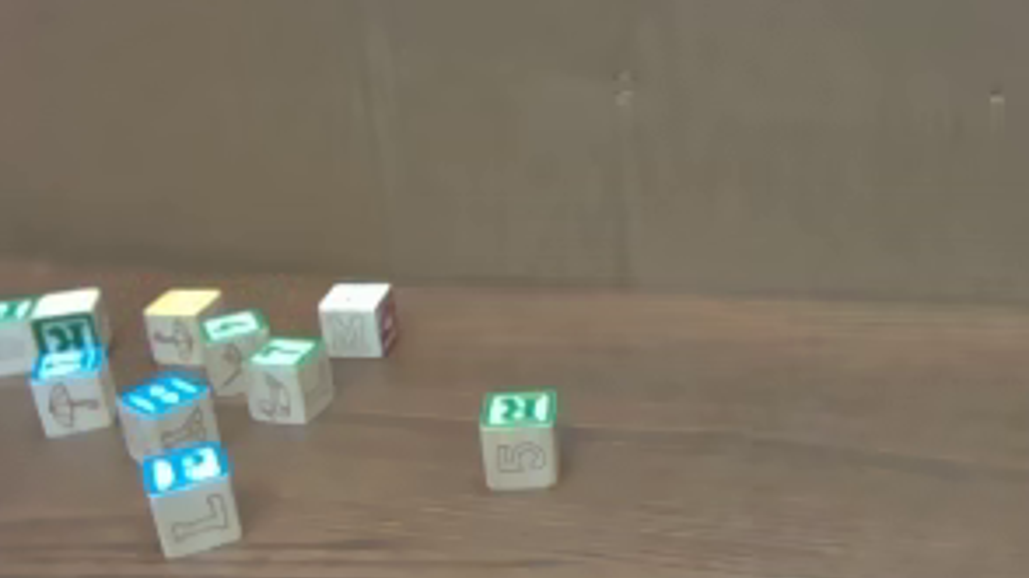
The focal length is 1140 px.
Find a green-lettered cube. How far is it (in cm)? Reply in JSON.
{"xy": [519, 411], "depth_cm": 46.4}
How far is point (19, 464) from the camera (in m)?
0.509
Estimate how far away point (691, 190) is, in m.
0.616
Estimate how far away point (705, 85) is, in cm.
58.7
